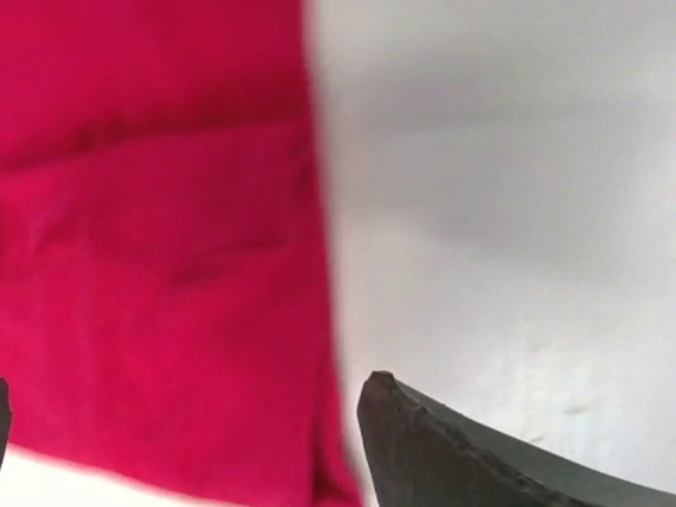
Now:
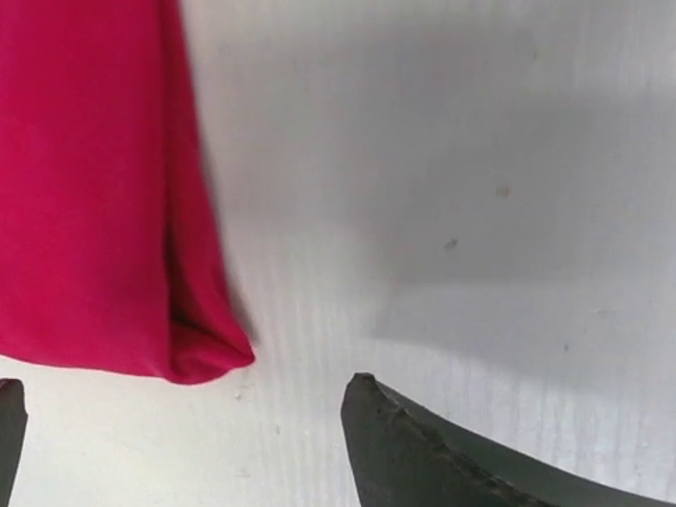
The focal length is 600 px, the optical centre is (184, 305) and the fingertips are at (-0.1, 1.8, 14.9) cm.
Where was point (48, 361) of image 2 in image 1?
[182, 491]
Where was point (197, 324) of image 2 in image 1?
[325, 481]
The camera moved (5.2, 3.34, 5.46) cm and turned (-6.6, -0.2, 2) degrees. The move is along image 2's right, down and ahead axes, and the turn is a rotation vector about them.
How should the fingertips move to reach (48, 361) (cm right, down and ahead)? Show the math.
Same point in image 1: (182, 491)
Lens distortion: small
Without the rotation = (182, 491) rotated by (6.6, 0.2, -2) degrees = (189, 417)
Disparity in x = 189 - 48 = 141 px
Pixels from centre = 189 - 184 = 5 px
Depth = (focal length * move right - pixels from centre * move ahead) / disparity = (600 * 5.2 - 5 * 5.46) / 141 = (3120 - 27.3) / 141 = 3092.7 / 141 = 21.9 cm
Right of the camera = (x - centre x) * depth / focal length = (48 - 184) * 21.9 / 600 = -5.0 cm
Down from the camera = (y - centre y) * depth / focal length = (361 - 305) * 21.9 / 600 = 2.0 cm
From the fingertips = (right, down, depth) - fingertips = (-5.0, 2.0, 21.9) - (-0.1, 1.8, 14.9) = (-4.9, 0.2, 7.0) cm
Between the fingers? no
